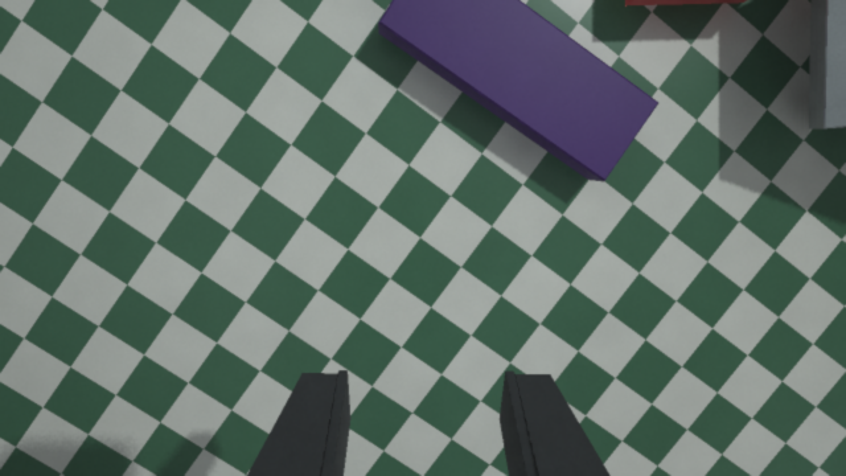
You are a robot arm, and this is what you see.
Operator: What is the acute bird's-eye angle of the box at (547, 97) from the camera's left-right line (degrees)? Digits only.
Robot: 34
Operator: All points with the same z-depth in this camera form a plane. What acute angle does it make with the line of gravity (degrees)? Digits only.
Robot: 81
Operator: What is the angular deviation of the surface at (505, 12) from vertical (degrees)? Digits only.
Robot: 90
